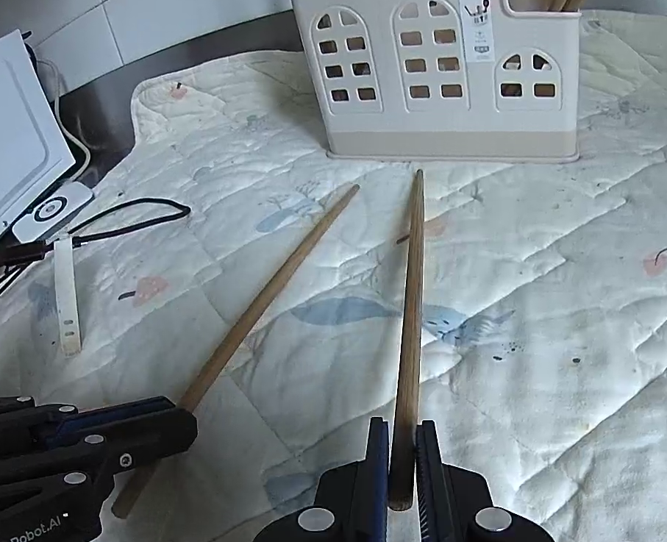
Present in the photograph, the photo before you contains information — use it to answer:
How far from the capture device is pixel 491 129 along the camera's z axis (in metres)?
0.283

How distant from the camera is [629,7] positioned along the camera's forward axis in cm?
32.1

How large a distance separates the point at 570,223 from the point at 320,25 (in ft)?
0.689

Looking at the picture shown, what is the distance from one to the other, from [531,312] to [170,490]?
17.1 centimetres

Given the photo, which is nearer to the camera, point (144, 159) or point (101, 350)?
point (101, 350)

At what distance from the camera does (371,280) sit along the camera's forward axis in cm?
22.6

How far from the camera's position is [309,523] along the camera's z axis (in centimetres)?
7.4

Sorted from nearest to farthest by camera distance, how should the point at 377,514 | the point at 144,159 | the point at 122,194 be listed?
the point at 377,514 < the point at 122,194 < the point at 144,159

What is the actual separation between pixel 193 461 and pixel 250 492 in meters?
0.032

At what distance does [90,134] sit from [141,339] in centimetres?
56.1

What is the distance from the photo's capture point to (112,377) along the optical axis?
221 mm

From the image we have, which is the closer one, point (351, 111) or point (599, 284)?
point (599, 284)

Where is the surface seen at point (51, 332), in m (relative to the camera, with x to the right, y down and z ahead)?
(-0.201, 0.037, 0.274)

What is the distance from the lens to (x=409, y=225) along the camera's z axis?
0.254m

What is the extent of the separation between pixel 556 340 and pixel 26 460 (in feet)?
0.651

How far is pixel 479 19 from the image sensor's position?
237 mm

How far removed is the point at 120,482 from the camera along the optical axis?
6.63 inches

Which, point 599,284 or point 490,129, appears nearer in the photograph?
point 599,284

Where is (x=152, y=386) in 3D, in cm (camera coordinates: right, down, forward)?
(-9.2, 5.5, 20.8)

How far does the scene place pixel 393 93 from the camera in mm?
296

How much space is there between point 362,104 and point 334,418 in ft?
0.749

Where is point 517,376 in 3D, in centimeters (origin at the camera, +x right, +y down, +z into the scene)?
(7.0, 4.0, 16.0)

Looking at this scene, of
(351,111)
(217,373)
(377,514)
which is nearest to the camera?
(377,514)
